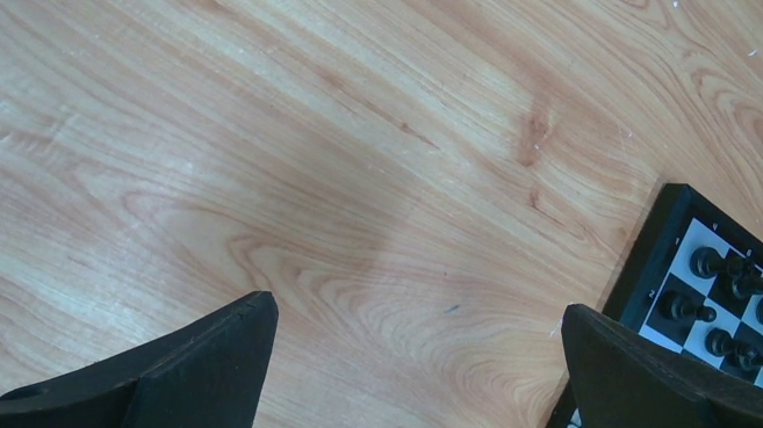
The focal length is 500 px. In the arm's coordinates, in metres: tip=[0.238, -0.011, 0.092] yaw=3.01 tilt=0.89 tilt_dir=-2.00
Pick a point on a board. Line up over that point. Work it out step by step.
Board: at (688, 224)
Going straight down, the gripper lands at: (356, 280)
Error right in the image ≈ 0.177 m
Error up in the image ≈ 0.028 m
Image right, in the arm's axes = (cos(yaw), sin(yaw)) = (cos(3.01), sin(3.01)) = (-0.991, 0.131)
Image up, in the arm's axes = (-sin(yaw), cos(yaw)) = (-0.131, -0.991)
Move = error right * image right + error up * image up = 0.177 * (-0.991, 0.131) + 0.028 * (-0.131, -0.991) = (-0.179, -0.005) m
New position = tip + move = (0.238, -0.011) + (-0.179, -0.005) = (0.059, -0.016) m
Length of the move = sqrt((-0.179)^2 + (-0.005)^2) = 0.179 m
Lined up before the move (within 0.02 m)? 0.179 >= 0.02, so no
